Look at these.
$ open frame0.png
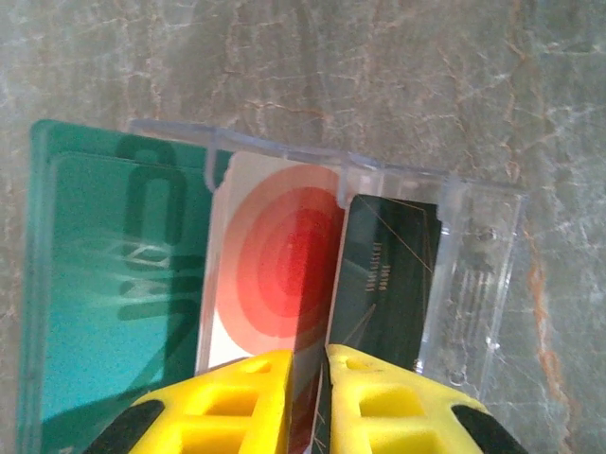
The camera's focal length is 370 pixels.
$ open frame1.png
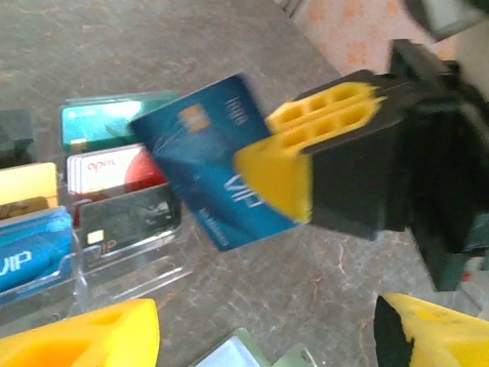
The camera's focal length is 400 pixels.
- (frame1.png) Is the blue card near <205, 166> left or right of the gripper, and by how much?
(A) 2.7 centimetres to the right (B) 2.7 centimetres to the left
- (B)
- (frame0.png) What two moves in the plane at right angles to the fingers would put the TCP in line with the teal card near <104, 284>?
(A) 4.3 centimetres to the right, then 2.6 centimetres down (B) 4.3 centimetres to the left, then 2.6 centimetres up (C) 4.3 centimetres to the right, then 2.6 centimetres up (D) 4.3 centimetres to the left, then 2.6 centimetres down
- (B)
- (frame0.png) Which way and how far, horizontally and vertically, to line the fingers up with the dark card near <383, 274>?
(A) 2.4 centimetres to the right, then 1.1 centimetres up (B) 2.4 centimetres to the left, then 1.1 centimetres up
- (A)
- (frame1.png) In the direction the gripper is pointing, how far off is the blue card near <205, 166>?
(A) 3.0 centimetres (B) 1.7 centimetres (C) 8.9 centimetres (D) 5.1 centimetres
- (C)
